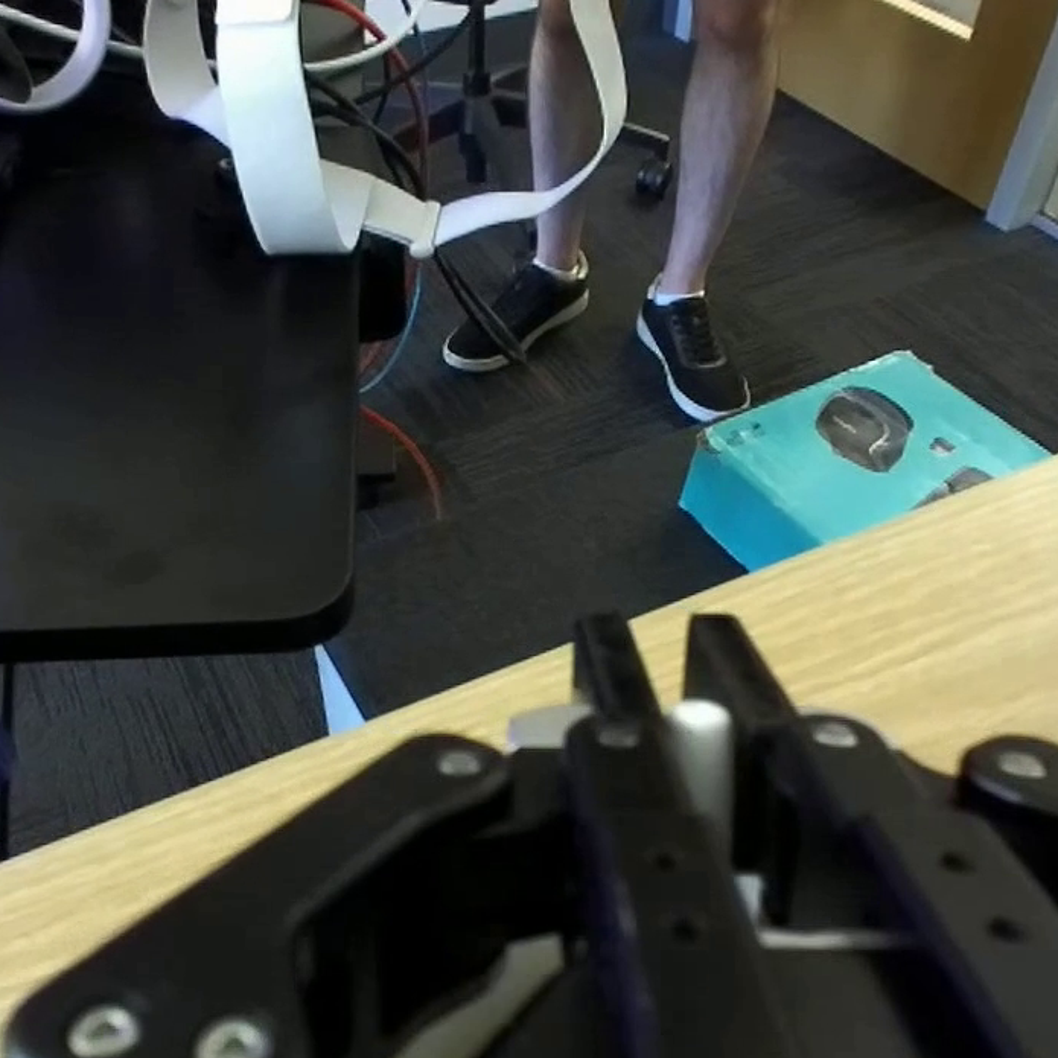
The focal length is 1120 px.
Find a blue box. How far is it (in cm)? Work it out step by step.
Pixel: (862, 446)
Endpoints: (690, 512), (977, 403)
Apparent size = √((977 - 690)² + (512 - 403)²) = 307 px
Physical size ≈ 17.8 cm
Distance from the camera = focal length · physical size / apparent size = 1120 · 17.8 / 307 = 64.9 cm
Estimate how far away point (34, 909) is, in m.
0.27
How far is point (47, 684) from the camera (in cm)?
124.2
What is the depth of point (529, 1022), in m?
0.09
